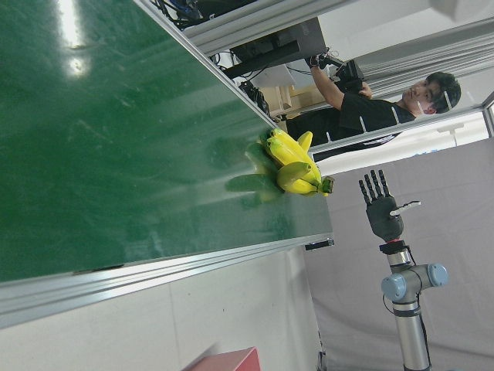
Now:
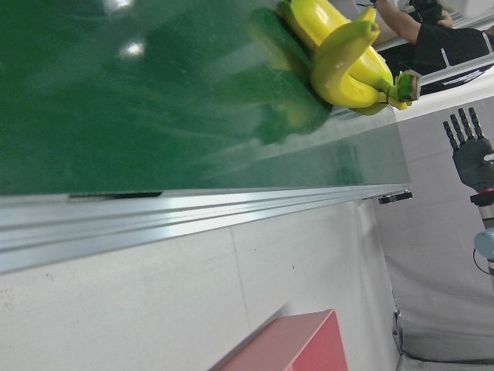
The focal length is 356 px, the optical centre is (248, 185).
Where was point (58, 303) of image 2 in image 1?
[17, 342]
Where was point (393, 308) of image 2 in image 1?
[318, 347]
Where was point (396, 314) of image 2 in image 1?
[321, 353]
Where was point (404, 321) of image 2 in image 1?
[329, 360]
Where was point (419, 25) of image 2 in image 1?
[343, 95]
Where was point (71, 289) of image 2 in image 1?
[29, 330]
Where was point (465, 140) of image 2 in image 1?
[376, 197]
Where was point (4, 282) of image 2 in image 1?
out of view
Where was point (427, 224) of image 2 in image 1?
[348, 268]
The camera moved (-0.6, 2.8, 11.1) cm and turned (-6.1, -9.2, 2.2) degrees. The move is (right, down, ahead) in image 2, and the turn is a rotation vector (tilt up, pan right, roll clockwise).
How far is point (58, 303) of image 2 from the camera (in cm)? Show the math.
In image 1: (17, 342)
Lens distortion: small
Without the rotation = (17, 342) rotated by (6.1, 9.2, -2.2) degrees = (103, 295)
Disparity in x = 103 - 58 = 45 px
Pixels from centre = 103 - 248 = -145 px
Depth = (focal length * move right - pixels from centre * move ahead) / disparity = (356 * (-0.6) - (-145) * 11.1) / 45 = (-213.6 - (-1609.5)) / 45 = 1395.9 / 45 = 31.0 cm
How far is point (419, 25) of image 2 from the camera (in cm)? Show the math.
In image 1: (343, 95)
Lens distortion: small
Without the rotation = (343, 95) rotated by (6.1, 9.2, -2.2) degrees = (408, 41)
Disparity in y = 41 - 25 = 16 px
Pixels from centre = 41 - 185 = -144 px
Depth = (focal length * move down - pixels from centre * move ahead) / disparity = (356 * 2.8 - (-144) * 11.1) / 16 = (996.8 - (-1598.4)) / 16 = 2595.2 / 16 = 162.2 cm
